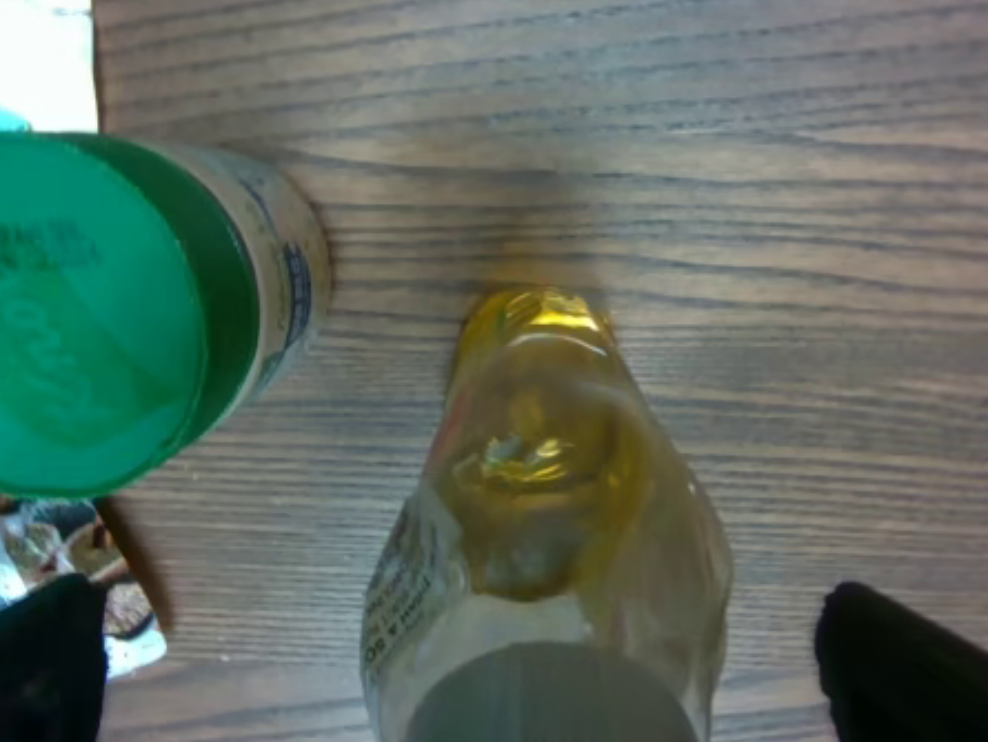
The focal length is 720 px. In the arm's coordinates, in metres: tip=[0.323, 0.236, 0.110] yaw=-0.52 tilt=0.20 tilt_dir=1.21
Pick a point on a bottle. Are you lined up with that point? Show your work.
Bottle: at (547, 598)
Going straight down, the gripper lands at: (494, 381)
Error right in the image ≈ 0.008 m
Error up in the image ≈ 0.015 m (measured in the arm's xy plane; from this camera angle, the point appears below the landing spot)
Image right, in the arm's axes = (cos(yaw), sin(yaw)) = (cos(-0.52), sin(-0.52)) = (0.868, -0.497)
Image up, in the arm's axes = (-sin(yaw), cos(yaw)) = (0.497, 0.868)
Move = error right · image right + error up · image up = 0.008 · (0.868, -0.497) + 0.015 · (0.497, 0.868) = (0.014, 0.009) m
New position = tip + move = (0.323, 0.236) + (0.014, 0.009) = (0.337, 0.245) m
Distance to move = √(0.014² + 0.009²) = 0.017 m
Lined up (within 0.02 m)? 0.017 < 0.02, so yes
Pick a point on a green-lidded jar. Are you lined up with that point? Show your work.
Green-lidded jar: at (89, 269)
Going straight down, the gripper lands at: (494, 381)
Error right in the image ≈ -0.067 m
Error up in the image ≈ 0.041 m
Image right, in the arm's axes = (cos(yaw), sin(yaw)) = (cos(-0.52), sin(-0.52)) = (0.868, -0.497)
Image up, in the arm's axes = (-sin(yaw), cos(yaw)) = (0.497, 0.868)
Move = error right · image right + error up · image up = -0.067 · (0.868, -0.497) + 0.041 · (0.497, 0.868) = (-0.038, 0.069) m
New position = tip + move = (0.323, 0.236) + (-0.038, 0.069) = (0.285, 0.305) m
Distance to move = √((-0.038)² + 0.069²) = 0.079 m
Lined up (within 0.02 m)? 0.079 ≥ 0.02, so no
